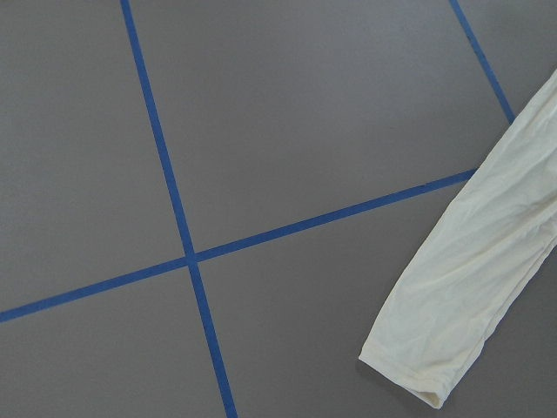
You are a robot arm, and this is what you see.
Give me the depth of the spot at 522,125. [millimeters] ~470 mm
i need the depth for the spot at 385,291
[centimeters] ~42.2 cm
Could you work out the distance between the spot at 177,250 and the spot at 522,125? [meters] ~0.417 m
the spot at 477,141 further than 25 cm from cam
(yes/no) yes
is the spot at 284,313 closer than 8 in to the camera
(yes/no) no
